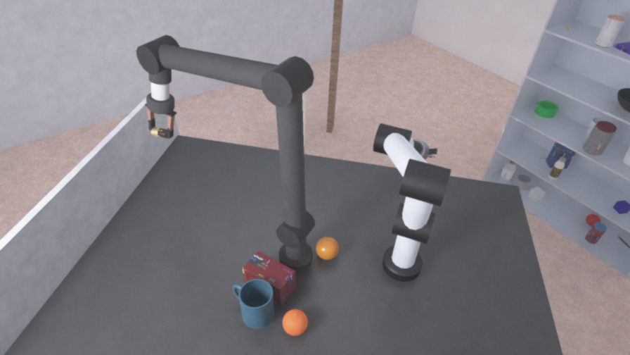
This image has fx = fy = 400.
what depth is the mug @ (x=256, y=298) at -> The mug @ (x=256, y=298) appears at a camera distance of 1.070 metres.
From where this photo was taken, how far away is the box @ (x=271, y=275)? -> The camera sees the box @ (x=271, y=275) at a depth of 1.053 metres.
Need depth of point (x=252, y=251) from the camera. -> Relative to the camera, point (x=252, y=251) sits at a depth of 1.203 metres.
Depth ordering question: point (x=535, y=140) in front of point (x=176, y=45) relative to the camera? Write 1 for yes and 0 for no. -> 0
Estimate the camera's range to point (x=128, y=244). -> From the lens, point (x=128, y=244) is about 1.208 metres away.
